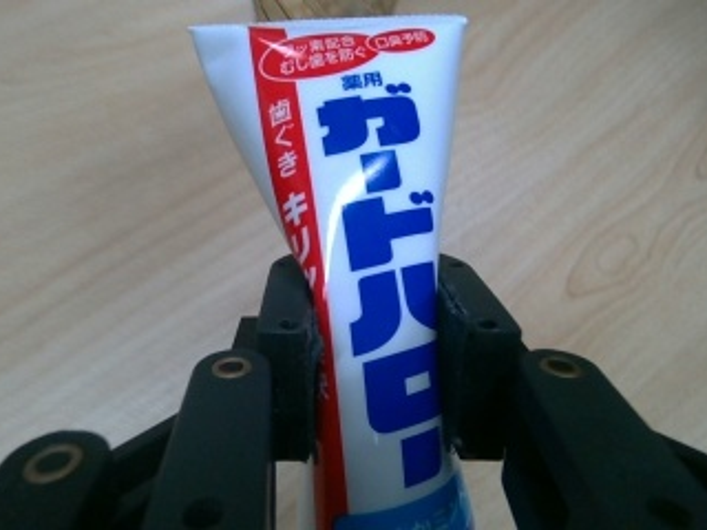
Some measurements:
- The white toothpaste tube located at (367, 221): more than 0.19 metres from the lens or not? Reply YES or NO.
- NO
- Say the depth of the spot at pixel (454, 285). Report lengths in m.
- about 0.090 metres
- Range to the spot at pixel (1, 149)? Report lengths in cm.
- about 19.6 centimetres
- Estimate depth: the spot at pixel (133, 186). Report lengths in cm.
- about 19.9 centimetres
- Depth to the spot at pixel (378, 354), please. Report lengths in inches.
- about 3.4 inches
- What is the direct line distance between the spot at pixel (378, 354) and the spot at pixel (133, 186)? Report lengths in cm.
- about 15.8 centimetres
